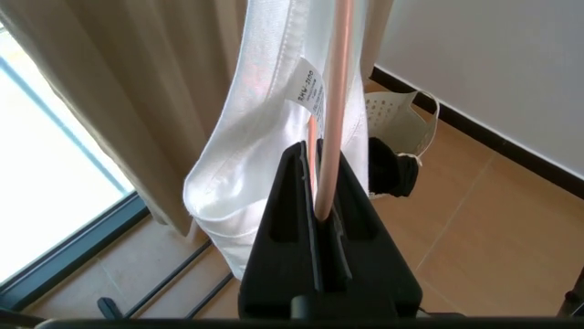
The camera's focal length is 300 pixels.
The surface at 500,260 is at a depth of 123 centimetres.
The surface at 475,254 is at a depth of 124 centimetres.
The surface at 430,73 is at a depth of 152 centimetres.
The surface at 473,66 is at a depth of 135 centimetres.
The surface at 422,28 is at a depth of 139 centimetres.
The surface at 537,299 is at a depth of 114 centimetres.
